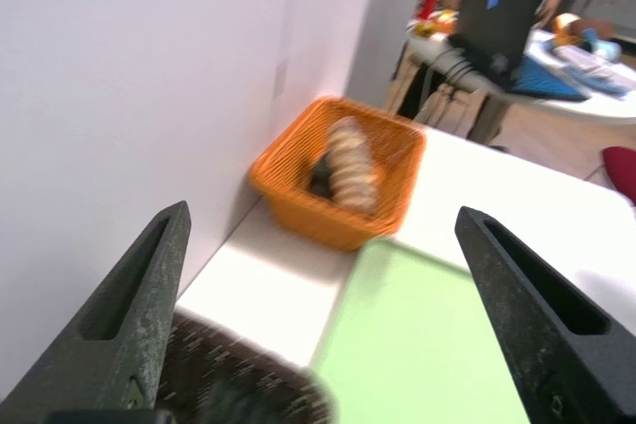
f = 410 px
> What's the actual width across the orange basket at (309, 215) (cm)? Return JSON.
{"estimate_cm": 19.9}
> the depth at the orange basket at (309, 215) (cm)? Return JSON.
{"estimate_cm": 49.5}
